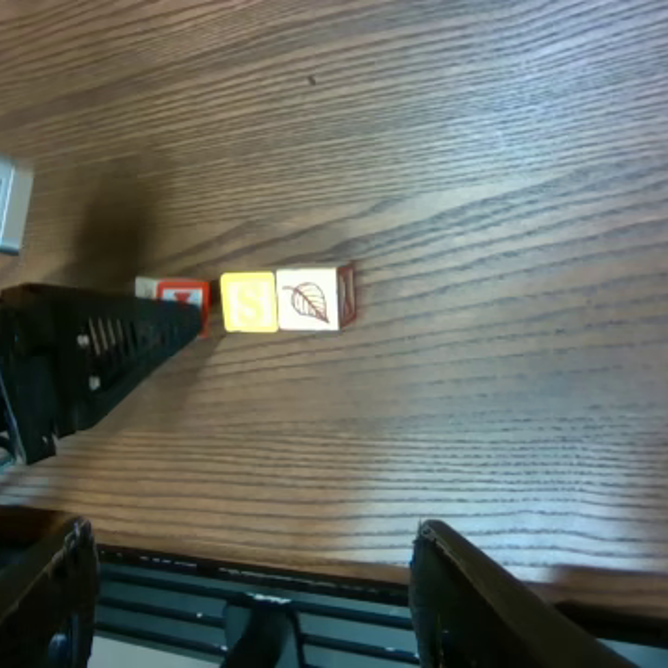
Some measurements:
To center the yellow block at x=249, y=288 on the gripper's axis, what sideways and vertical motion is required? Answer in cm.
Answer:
Left 0.2 cm / down 3.3 cm.
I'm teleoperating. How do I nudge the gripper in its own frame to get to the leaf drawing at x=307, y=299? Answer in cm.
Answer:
Right 2.5 cm / down 3.4 cm / forward 19.4 cm.
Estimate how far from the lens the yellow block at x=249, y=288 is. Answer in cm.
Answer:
29.8 cm.
